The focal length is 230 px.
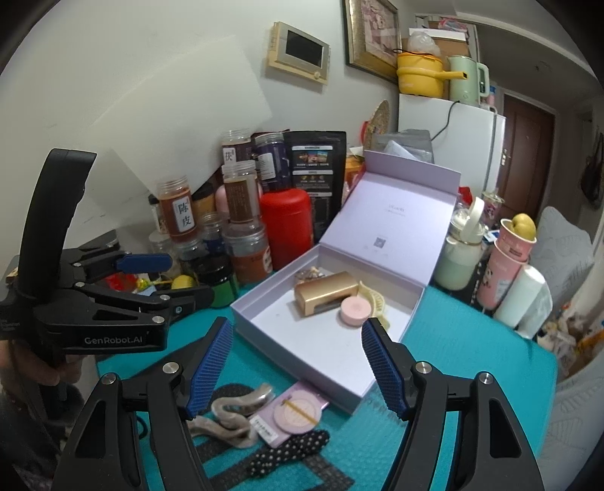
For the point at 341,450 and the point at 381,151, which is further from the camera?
the point at 381,151

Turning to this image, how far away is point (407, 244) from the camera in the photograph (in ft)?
1.255

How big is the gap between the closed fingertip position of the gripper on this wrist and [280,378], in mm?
202

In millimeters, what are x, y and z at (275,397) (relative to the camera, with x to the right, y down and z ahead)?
(-29, 179, 260)

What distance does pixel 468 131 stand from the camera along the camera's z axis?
2.176 feet

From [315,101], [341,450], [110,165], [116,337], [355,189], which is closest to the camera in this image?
[116,337]

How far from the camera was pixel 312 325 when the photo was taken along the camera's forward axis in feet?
1.177

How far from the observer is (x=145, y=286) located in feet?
1.277

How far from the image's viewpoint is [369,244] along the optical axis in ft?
1.352

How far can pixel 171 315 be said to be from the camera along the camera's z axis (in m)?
0.131

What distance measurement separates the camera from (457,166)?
0.773 metres

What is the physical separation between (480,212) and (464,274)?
0.426 feet

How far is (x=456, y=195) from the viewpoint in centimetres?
38.8

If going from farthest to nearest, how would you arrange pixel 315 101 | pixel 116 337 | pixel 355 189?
pixel 315 101 > pixel 355 189 > pixel 116 337

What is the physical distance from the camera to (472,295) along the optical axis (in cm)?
39.6

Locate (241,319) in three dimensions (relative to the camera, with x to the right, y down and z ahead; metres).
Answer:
(-0.080, 0.088, 0.317)

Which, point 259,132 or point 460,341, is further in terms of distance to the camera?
point 259,132

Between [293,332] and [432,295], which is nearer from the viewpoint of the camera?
[293,332]

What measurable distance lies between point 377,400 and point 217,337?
0.254 meters

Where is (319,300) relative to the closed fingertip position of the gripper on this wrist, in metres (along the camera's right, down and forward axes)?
(0.033, 0.030, 0.233)

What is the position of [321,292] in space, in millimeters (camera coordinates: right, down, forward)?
(38, 56, 367)

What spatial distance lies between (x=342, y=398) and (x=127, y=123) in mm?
527

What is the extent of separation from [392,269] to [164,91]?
52.5 cm

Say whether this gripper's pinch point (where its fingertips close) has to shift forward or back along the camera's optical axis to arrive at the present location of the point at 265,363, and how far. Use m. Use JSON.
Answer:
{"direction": "forward", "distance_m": 0.175}

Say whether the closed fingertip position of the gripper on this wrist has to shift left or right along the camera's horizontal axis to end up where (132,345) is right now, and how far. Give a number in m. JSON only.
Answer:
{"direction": "left", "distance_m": 0.088}

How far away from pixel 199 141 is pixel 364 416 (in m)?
0.522

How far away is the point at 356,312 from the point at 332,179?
0.928 ft
